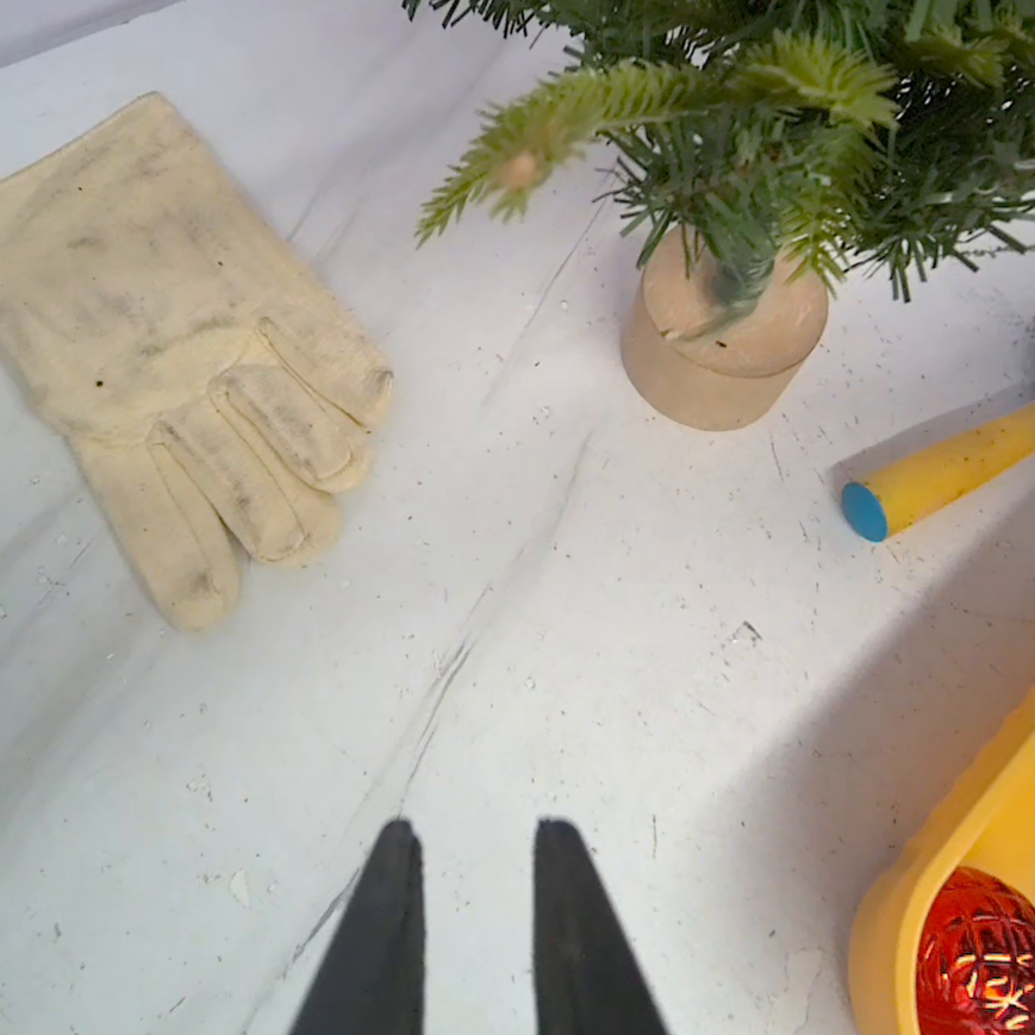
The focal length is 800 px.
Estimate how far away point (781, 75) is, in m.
0.130
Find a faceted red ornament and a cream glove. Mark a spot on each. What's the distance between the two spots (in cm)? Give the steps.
Faceted red ornament: pixel (997, 984), depth: about 24.3 cm
Cream glove: pixel (203, 374), depth: about 36.3 cm
Gap across the image: about 33.5 cm
Depth gap = 36.3 - 24.3 = 12.0 cm
Total distance = sqrt(gap across the image^2 + depth gap^2) = sqrt(33.5^2 + 12.0^2) = 35.6 cm
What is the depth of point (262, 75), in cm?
44.6
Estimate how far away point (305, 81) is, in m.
0.445
